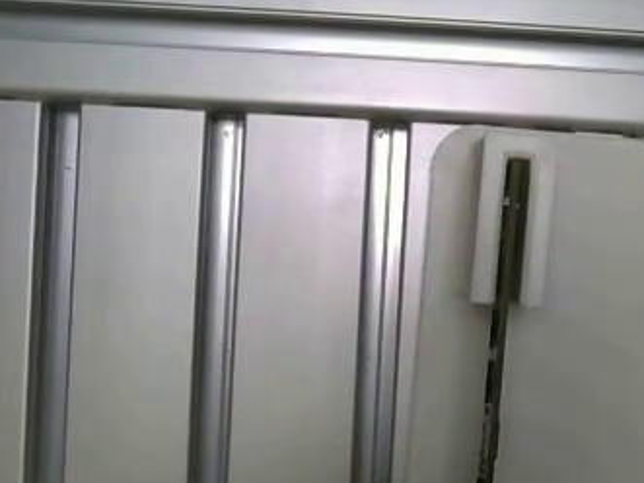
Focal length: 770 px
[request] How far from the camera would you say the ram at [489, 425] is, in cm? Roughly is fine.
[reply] 17 cm
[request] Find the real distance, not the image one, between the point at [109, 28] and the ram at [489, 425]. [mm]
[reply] 132 mm
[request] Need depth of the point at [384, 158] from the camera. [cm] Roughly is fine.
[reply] 19 cm
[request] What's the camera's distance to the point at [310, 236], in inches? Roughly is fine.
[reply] 7 in
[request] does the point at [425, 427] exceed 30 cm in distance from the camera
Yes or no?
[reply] no
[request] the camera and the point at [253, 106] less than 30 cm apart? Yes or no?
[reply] yes
